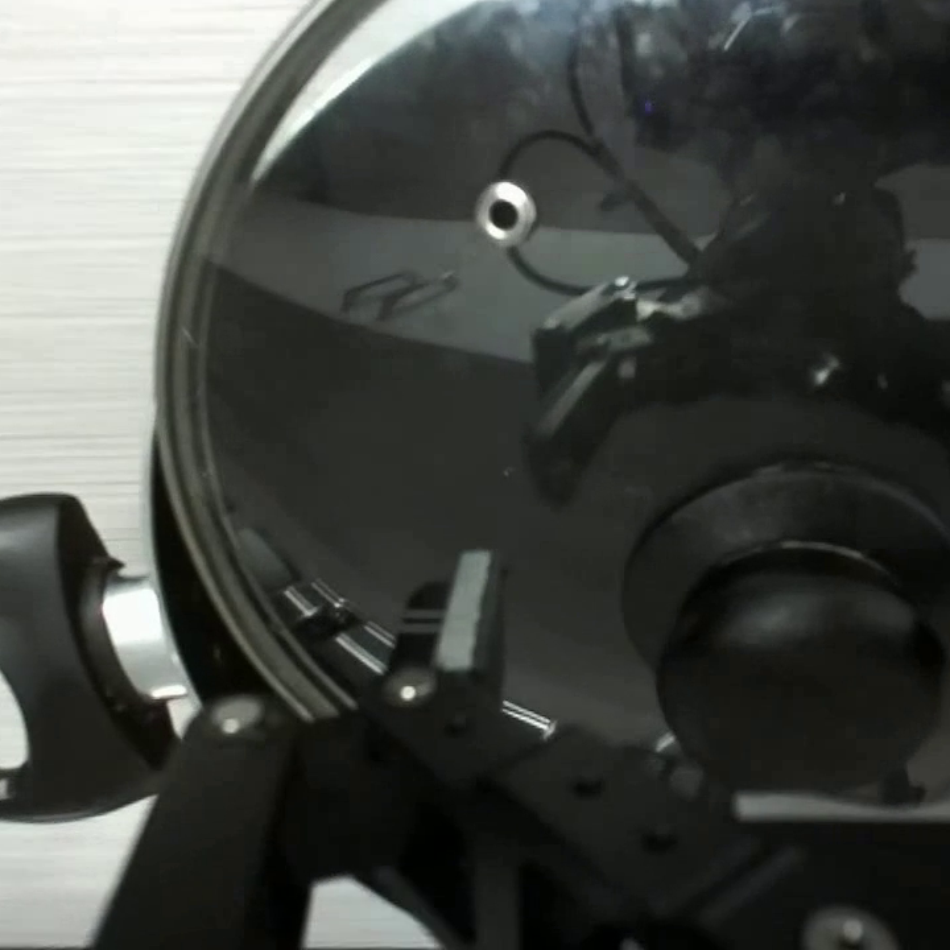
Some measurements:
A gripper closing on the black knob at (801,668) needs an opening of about 4.2 cm.
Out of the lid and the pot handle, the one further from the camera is the pot handle.
